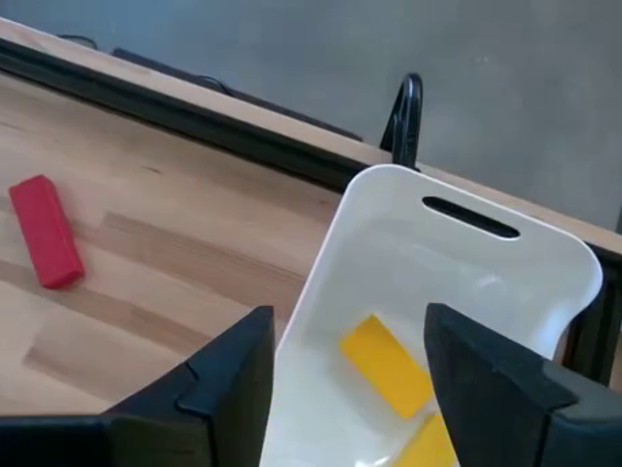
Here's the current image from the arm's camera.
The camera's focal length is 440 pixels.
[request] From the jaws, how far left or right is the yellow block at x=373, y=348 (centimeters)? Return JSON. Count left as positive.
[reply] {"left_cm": -2.9}
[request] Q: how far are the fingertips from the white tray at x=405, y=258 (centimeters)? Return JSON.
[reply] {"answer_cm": 20.8}
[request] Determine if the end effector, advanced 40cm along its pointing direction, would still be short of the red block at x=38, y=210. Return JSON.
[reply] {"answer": false}
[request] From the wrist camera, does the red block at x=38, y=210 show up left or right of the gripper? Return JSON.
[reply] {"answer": "left"}
